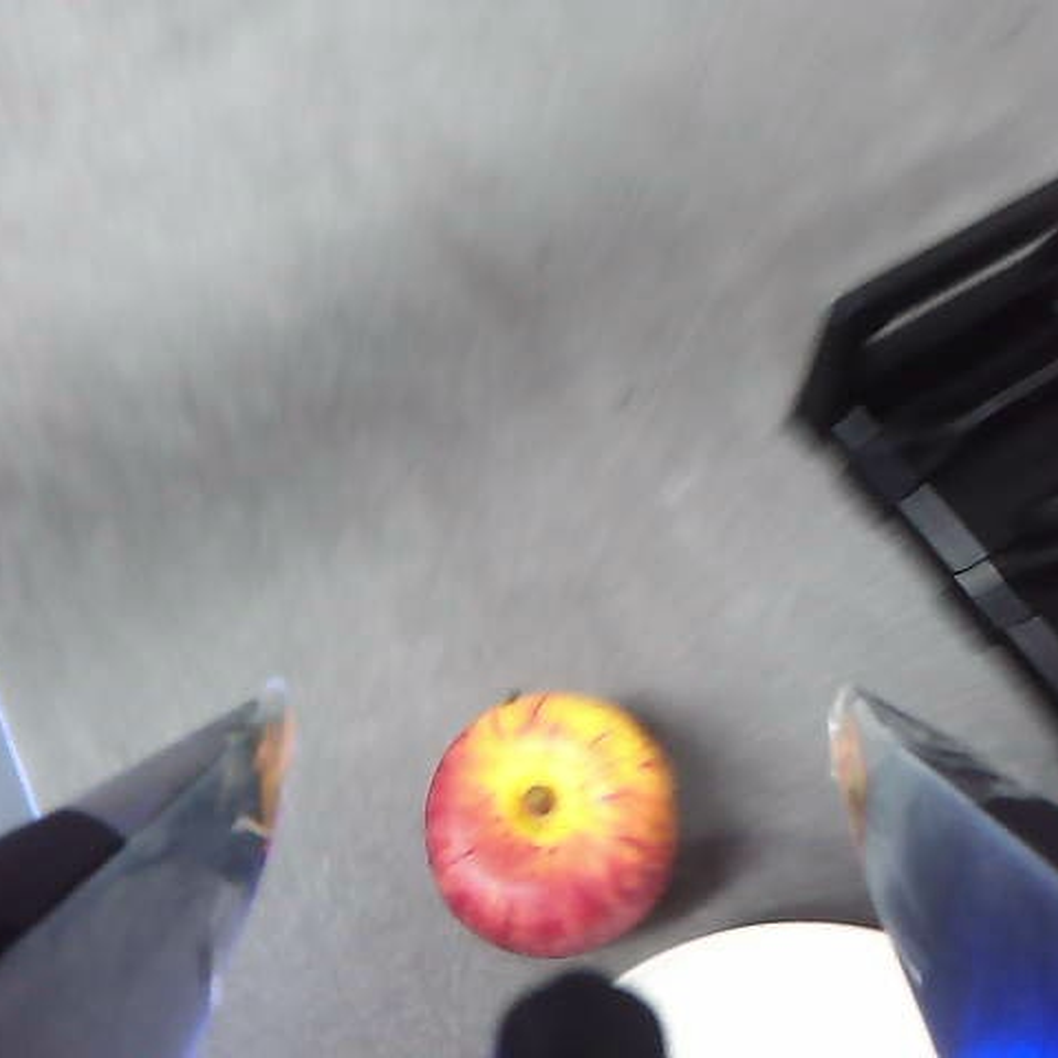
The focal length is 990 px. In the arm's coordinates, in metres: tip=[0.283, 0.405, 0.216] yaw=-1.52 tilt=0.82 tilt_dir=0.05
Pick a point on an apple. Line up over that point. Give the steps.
Apple: pixel (549, 821)
Spot straight below the gripper: (560, 850)
Error right in the image ~ -0.003 m
Error up in the image ~ 0.007 m
Image right, in the arm's axes = (cos(yaw), sin(yaw)) = (cos(-1.52), sin(-1.52)) = (0.051, -0.999)
Image up, in the arm's axes = (-sin(yaw), cos(yaw)) = (0.999, 0.051)
Move = error right * image right + error up * image up = -0.003 * (0.051, -0.999) + 0.007 * (0.999, 0.051) = (0.007, 0.003) m
Target = tip + move = (0.283, 0.405) + (0.007, 0.003) = (0.290, 0.408) m
Length of the move = sqrt(0.007**2 + 0.003**2) = 0.008 m
Lined up to begin with (within 0.02 m)? 0.008 < 0.02, so yes
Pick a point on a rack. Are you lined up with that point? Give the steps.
Rack: pixel (1034, 510)
Spot straight below the gripper: (560, 850)
Error right in the image ~ 0.156 m
Error up in the image ~ 0.113 m
Image right, in the arm's axes = (cos(yaw), sin(yaw)) = (cos(-1.52), sin(-1.52)) = (0.051, -0.999)
Image up, in the arm's axes = (-sin(yaw), cos(yaw)) = (0.999, 0.051)
Move = error right * image right + error up * image up = 0.156 * (0.051, -0.999) + 0.113 * (0.999, 0.051) = (0.121, -0.150) m
Target = tip + move = (0.283, 0.405) + (0.121, -0.150) = (0.404, 0.255) m
Length of the move = sqrt(0.121**2 + (-0.150)**2) = 0.193 m
Lined up (within 0.02 m)? 0.193 >= 0.02, so no
